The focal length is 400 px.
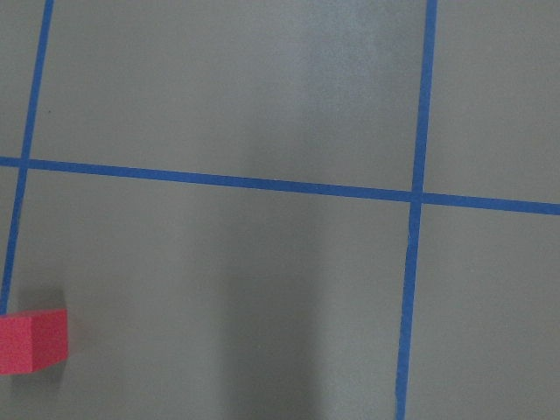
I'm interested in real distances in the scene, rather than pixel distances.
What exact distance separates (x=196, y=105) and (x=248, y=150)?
7.2 cm

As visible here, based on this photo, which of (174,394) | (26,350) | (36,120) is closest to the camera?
(26,350)

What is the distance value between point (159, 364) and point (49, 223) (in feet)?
0.608

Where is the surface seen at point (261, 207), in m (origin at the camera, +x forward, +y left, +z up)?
(0.396, 0.019, 0.001)

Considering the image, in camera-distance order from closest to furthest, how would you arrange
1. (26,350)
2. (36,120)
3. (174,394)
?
(26,350) < (174,394) < (36,120)

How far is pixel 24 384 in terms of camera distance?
0.411 meters

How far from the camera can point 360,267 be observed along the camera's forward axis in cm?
38.1

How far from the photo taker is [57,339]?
0.393 metres

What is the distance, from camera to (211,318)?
394mm

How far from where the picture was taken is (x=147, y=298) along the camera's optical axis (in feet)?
1.321

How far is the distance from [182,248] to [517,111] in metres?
0.344

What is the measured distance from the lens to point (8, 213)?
1.398 ft

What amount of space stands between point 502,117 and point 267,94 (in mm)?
223

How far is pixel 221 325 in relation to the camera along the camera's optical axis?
392 millimetres

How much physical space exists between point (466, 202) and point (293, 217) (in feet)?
0.529

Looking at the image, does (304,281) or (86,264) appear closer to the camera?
(304,281)

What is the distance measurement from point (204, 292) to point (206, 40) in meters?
0.255

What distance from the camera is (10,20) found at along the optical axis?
17.36 inches

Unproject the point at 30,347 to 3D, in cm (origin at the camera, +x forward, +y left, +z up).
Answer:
(35.8, 22.2, -12.4)

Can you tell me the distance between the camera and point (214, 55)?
411 mm

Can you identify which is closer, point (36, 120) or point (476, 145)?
point (476, 145)

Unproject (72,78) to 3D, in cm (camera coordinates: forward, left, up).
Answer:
(42.8, 22.1, 13.9)
